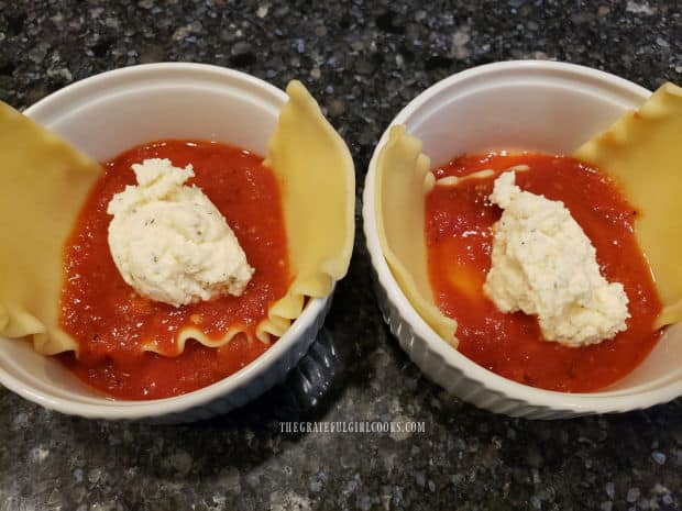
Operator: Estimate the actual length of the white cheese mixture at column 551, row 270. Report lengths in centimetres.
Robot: 5.2 centimetres
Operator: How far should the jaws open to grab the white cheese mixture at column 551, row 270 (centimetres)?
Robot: 3.1 centimetres
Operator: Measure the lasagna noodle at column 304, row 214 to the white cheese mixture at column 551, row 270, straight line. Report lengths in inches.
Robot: 2.8 inches
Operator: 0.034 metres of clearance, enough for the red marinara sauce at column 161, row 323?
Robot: No
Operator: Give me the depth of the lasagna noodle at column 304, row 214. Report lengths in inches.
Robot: 10.4 inches
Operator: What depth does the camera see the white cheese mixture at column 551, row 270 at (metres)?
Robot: 0.255 metres
